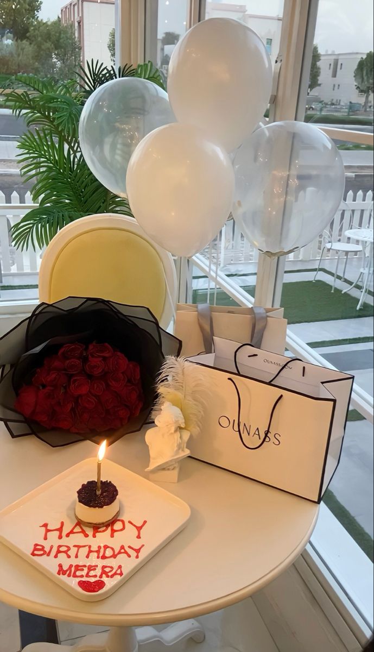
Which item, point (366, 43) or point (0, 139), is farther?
point (0, 139)

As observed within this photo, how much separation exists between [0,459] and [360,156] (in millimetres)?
1104

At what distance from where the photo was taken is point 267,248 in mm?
1231

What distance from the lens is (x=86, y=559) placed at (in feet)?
2.49

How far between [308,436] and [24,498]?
0.50 meters

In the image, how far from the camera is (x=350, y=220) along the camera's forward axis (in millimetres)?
1385

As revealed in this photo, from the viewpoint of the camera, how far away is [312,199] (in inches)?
43.6

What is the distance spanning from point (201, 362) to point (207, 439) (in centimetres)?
15

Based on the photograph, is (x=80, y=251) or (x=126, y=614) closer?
(x=126, y=614)

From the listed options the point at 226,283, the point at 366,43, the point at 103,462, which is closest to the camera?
the point at 103,462

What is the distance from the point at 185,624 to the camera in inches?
57.0

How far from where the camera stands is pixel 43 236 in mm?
2104

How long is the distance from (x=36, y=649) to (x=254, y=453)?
821mm

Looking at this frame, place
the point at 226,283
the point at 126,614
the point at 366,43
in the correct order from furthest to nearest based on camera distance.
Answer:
the point at 226,283 > the point at 366,43 > the point at 126,614

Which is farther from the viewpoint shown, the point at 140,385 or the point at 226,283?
the point at 226,283

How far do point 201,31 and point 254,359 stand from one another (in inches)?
26.8

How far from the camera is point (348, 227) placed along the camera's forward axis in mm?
1394

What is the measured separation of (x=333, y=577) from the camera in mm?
1333

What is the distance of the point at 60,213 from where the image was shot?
202 centimetres

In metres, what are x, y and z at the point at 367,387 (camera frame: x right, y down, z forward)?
(0.48, 0.16, 1.36)

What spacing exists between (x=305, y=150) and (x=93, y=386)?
2.18ft

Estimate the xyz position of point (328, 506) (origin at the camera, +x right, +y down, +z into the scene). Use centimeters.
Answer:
(43, 55, 156)

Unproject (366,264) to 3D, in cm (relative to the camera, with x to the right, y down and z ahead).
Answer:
(46, -16, 131)
